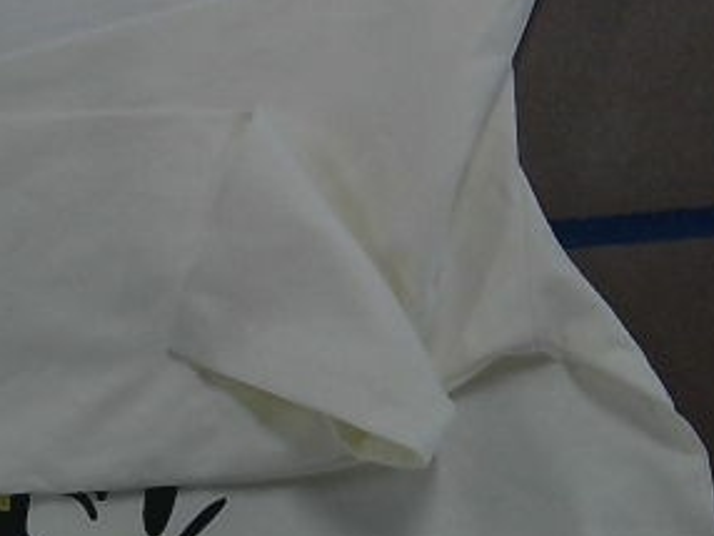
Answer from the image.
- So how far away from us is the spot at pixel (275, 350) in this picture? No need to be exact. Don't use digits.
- fourteen inches
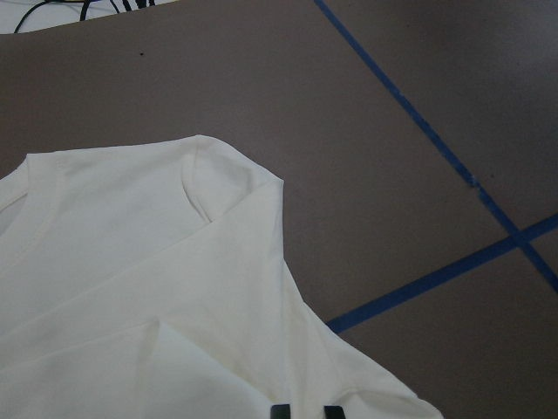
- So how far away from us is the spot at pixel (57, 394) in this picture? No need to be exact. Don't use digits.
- nine inches
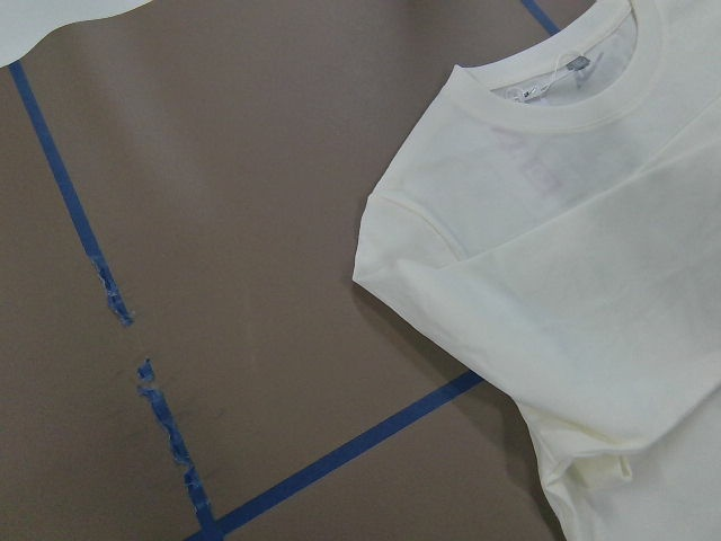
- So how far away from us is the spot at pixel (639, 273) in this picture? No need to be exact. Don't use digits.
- fourteen inches
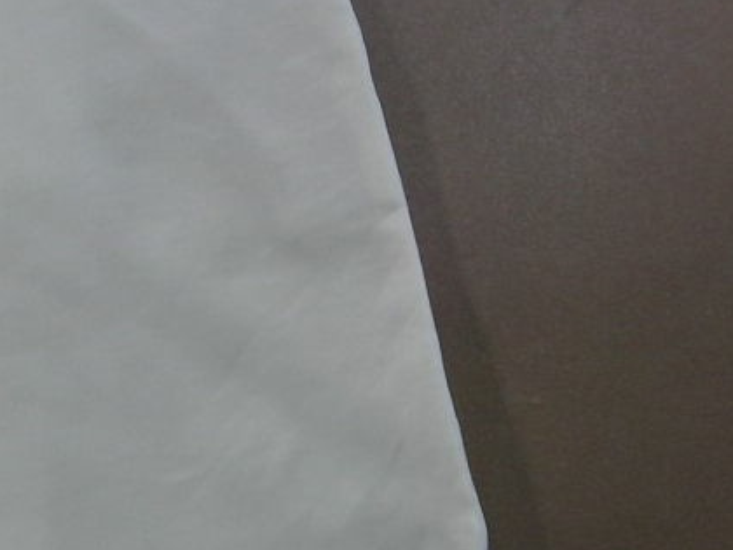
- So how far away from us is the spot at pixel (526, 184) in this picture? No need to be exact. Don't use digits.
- eight inches
